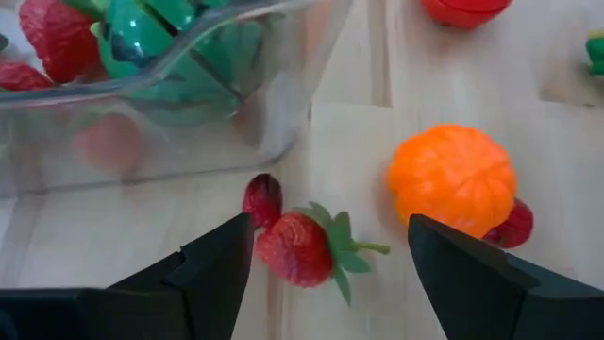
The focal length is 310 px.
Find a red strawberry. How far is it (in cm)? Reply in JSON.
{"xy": [262, 198], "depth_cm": 13.2}
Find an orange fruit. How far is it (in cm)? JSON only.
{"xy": [449, 176], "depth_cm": 12.0}
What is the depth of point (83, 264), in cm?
13.1
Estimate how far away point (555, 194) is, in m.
0.158
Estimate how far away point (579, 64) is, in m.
0.185
